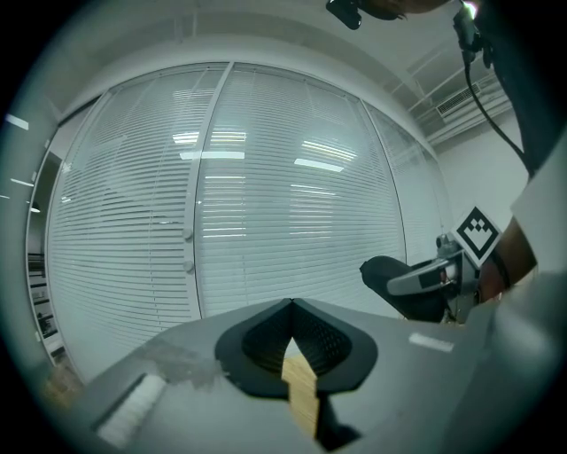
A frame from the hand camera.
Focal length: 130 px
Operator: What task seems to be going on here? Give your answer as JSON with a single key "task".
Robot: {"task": "using grippers to handle items on a table"}
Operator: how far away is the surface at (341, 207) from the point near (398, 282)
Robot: 0.421 m
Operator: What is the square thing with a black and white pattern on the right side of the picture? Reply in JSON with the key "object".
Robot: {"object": "fiducial marker tag"}
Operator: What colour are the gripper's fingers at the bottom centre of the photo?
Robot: The gripper's fingers are black.
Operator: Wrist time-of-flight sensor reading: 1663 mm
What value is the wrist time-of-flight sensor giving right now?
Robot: The wrist time-of-flight sensor reads 1663 mm.
